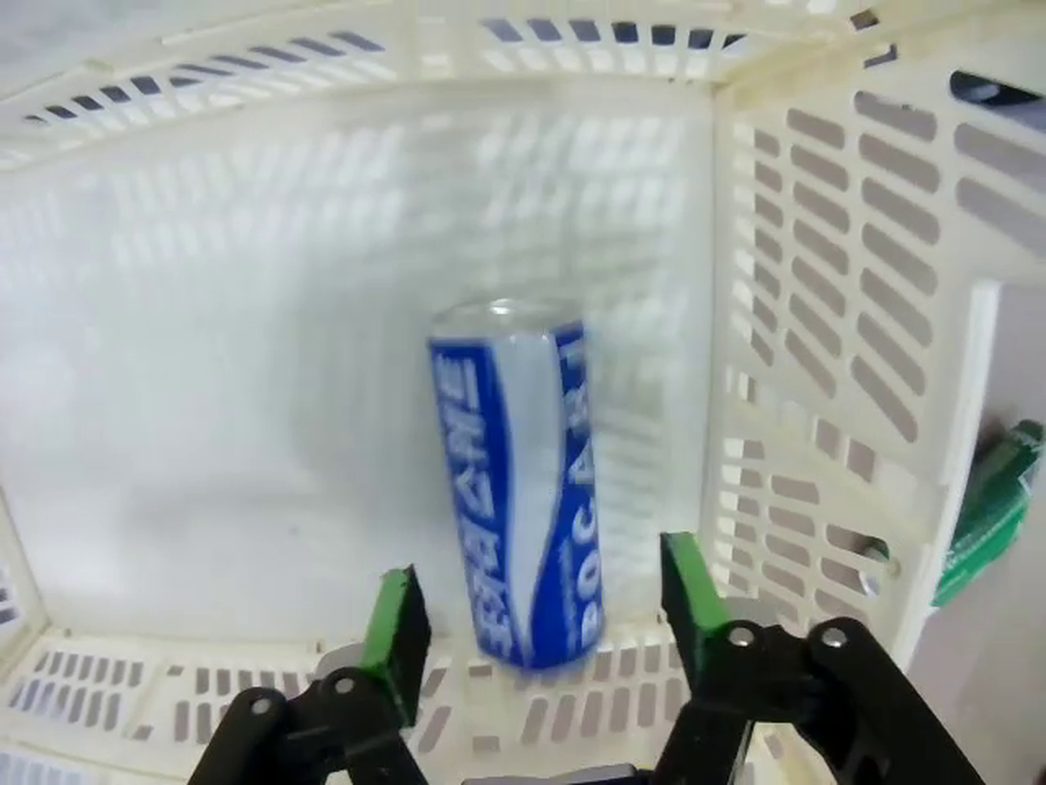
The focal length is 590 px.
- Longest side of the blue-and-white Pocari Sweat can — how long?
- About 14 cm
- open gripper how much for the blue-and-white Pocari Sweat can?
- About 5 cm
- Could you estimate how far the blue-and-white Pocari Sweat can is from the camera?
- About 19 cm
